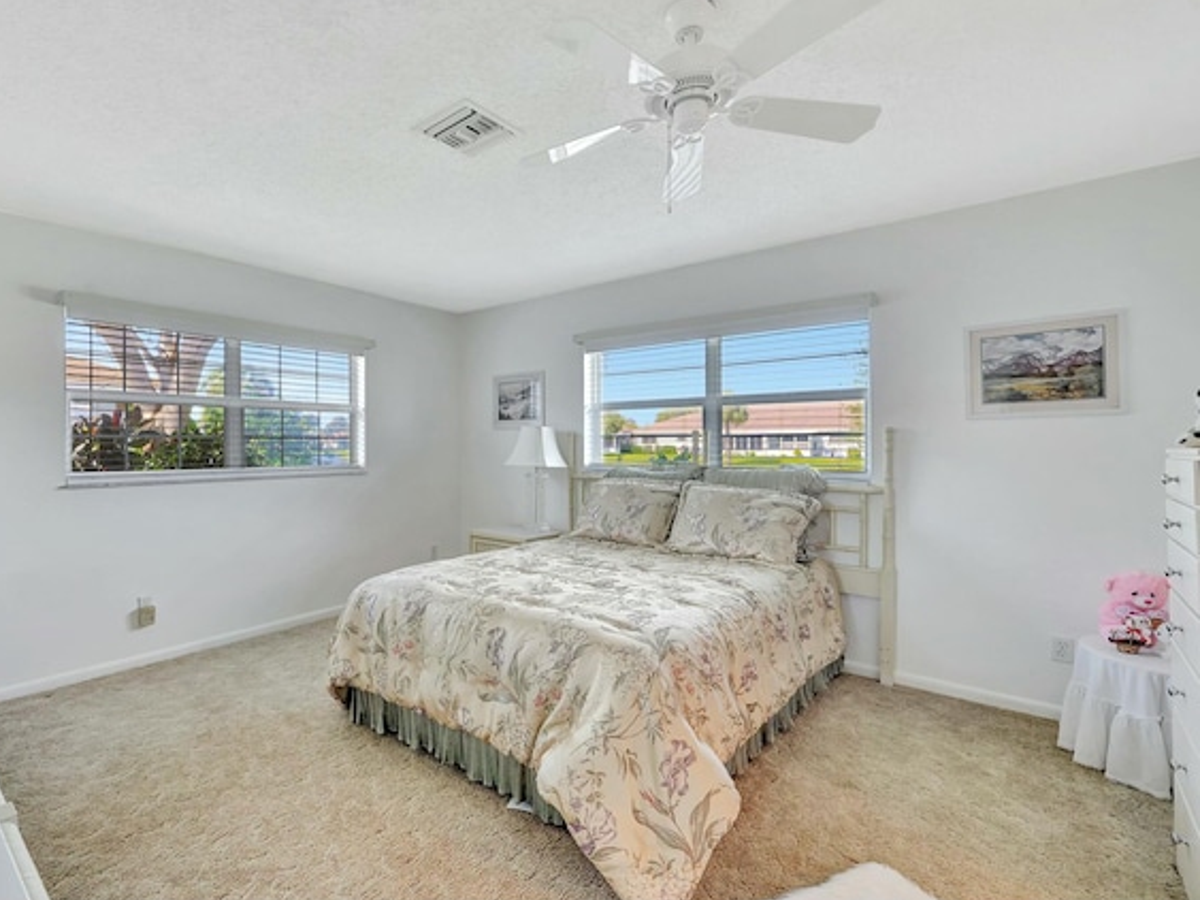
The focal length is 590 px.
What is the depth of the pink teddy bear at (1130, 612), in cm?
222.3
